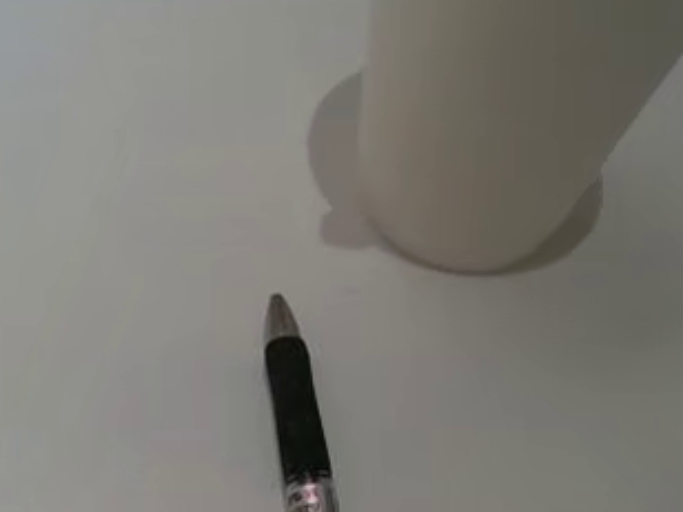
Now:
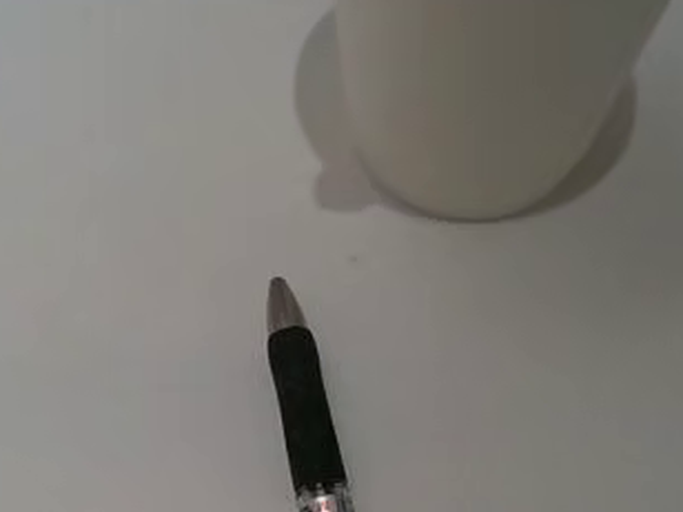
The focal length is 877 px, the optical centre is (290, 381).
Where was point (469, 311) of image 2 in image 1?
[451, 349]
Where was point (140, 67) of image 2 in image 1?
[169, 101]
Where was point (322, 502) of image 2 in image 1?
[310, 489]
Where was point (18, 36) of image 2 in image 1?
[57, 59]
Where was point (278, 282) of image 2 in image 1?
[277, 298]
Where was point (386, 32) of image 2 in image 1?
[414, 87]
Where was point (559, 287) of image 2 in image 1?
[533, 338]
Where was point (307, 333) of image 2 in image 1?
[302, 345]
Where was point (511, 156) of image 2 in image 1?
[504, 213]
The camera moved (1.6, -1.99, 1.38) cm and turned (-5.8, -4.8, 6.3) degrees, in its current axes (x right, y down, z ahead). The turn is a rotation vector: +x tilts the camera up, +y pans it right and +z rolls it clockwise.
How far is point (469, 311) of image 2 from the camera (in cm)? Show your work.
In image 1: (451, 349)
Lens distortion: small
Corrected for the turn = (451, 349) rotated by (5.8, 4.8, -6.3) degrees = (521, 236)
Parallax in y = 236 - 311 = -75 px
Pixels from centre = 236 - 381 = -145 px
Depth = (focal length * move down - pixels from centre * move ahead) / parallax = (877 * (-1.99) - (-145) * 1.38) / (-75) = (-1745.23 - (-200.1)) / (-75) = -1545.13 / (-75) = 20.6 cm
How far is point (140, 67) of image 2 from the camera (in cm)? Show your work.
In image 1: (169, 101)
Lens distortion: small
Corrected for the turn = (169, 101) rotated by (5.8, 4.8, -6.3) degrees = (204, 15)
Parallax in x = 204 - 140 = 64 px
Pixels from centre = 204 - 290 = -86 px
Depth = (focal length * move right - pixels from centre * move ahead) / parallax = (877 * 1.6 - (-86) * 1.38) / 64 = (1403.2 - (-118.68)) / 64 = 1521.88 / 64 = 23.8 cm
